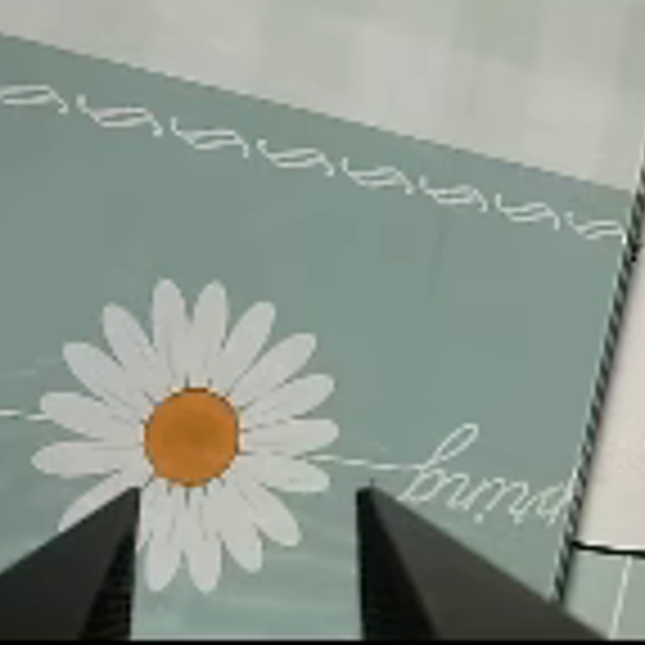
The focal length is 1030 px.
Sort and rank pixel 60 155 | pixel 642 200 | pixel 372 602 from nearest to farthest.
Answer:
pixel 372 602
pixel 60 155
pixel 642 200

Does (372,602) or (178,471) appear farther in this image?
(178,471)

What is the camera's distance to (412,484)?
442 mm

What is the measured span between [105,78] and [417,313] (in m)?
0.16

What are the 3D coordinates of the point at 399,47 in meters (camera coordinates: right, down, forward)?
(0.031, -0.112, 0.423)

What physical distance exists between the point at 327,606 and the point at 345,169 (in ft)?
0.59

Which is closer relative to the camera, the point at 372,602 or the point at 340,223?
the point at 372,602

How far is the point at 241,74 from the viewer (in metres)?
0.40

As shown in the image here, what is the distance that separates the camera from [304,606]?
428 millimetres

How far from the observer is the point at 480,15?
43.6 centimetres

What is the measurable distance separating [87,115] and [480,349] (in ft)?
0.63

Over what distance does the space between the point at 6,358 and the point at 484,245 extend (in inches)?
8.03

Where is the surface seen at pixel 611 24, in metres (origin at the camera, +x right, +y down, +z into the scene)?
(0.125, -0.130, 0.462)

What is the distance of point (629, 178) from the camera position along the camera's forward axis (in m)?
0.47

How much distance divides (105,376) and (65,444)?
30 millimetres

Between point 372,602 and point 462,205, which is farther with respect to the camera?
point 462,205

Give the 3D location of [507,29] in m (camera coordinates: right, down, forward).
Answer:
(0.077, -0.123, 0.442)

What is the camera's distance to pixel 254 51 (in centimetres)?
40.0

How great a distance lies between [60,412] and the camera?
38.2cm

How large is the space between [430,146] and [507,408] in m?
0.12

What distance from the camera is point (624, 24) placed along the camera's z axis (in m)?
0.47

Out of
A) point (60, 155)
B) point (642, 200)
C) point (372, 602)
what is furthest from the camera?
point (642, 200)

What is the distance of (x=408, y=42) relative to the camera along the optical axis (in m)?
0.42
